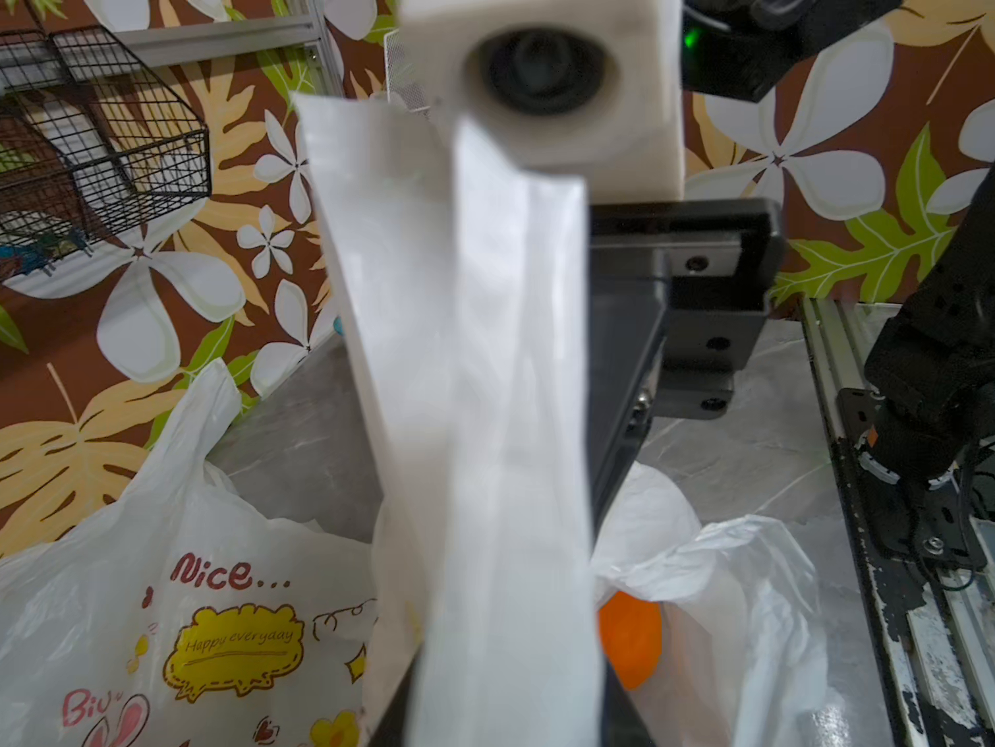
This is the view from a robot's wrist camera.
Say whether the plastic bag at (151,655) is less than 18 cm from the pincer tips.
No.
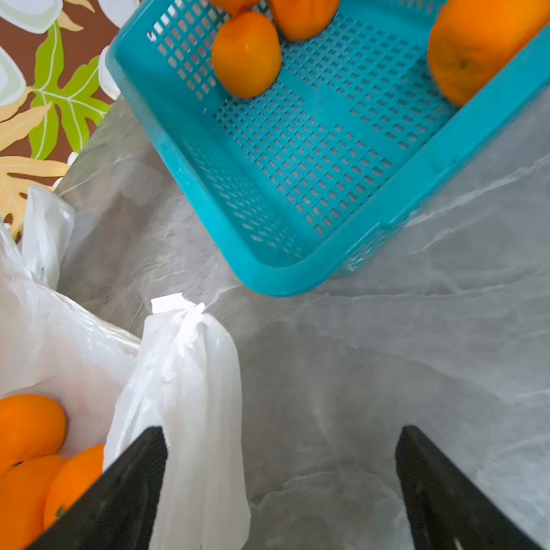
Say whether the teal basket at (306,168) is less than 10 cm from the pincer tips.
No.
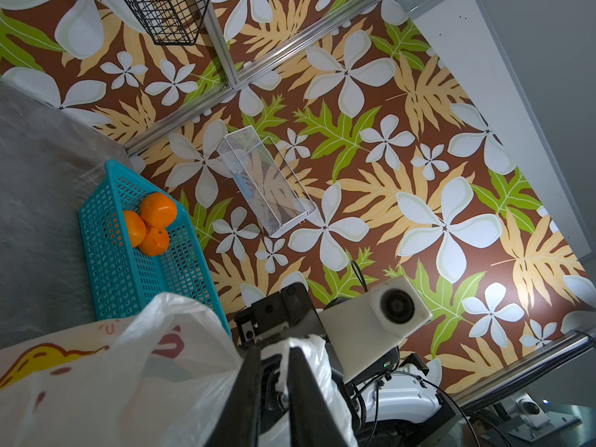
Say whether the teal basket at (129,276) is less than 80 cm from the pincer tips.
Yes.
